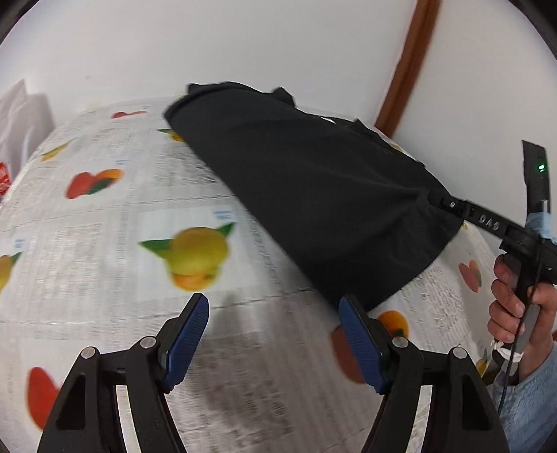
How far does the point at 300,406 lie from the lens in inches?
4.11

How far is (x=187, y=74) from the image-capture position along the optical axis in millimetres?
410

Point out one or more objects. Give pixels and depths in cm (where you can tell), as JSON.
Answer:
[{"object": "tablecloth", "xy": [106, 219], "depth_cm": 16.3}, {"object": "plain white wall", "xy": [204, 33]}]

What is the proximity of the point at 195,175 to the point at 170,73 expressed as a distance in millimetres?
380

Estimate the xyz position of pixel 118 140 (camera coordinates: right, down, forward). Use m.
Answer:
(-0.244, -0.136, 0.261)

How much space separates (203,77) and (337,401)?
2.009 ft

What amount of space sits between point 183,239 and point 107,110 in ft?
1.47

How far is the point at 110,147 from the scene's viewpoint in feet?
0.80

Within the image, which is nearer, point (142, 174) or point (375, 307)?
point (375, 307)

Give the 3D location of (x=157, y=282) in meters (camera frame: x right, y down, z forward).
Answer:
(-0.085, 0.039, 0.139)

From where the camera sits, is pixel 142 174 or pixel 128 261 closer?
pixel 128 261

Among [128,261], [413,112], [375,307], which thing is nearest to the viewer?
[128,261]

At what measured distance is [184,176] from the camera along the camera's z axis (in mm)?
225

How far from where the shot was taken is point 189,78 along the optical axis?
16.49 inches

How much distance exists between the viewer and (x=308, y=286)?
16.7 centimetres

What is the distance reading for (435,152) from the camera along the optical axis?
0.54m

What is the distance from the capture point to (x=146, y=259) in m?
0.15

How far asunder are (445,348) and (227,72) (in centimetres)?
64.2
